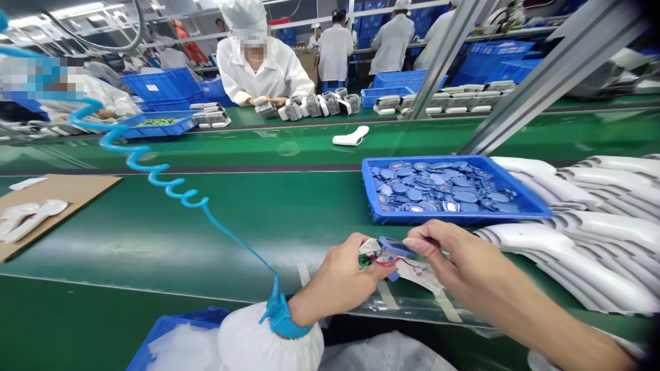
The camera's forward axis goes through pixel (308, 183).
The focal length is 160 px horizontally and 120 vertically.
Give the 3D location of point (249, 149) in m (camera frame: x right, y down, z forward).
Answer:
(-0.457, -0.346, 1.246)

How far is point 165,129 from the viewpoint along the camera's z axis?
2.228ft

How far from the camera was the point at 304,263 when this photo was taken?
277 mm

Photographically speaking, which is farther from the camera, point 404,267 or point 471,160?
point 471,160

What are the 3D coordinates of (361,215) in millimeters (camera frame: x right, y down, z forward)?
(117, 94, 348)

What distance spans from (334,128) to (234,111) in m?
0.766

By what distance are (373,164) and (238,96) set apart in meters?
1.006

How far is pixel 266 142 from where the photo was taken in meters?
1.262

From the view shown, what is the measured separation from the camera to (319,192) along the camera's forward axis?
404 millimetres

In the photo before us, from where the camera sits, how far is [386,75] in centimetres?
173.3

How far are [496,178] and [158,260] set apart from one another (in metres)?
0.672

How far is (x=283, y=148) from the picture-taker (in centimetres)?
126.0

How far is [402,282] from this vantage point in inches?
9.61

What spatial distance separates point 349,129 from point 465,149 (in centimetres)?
48.2

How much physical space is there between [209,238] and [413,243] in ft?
1.215

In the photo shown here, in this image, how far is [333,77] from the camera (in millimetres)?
2614

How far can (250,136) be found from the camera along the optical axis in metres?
1.256

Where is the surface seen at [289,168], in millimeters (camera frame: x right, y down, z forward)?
(-55, -58, 472)

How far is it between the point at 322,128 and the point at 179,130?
0.638 metres
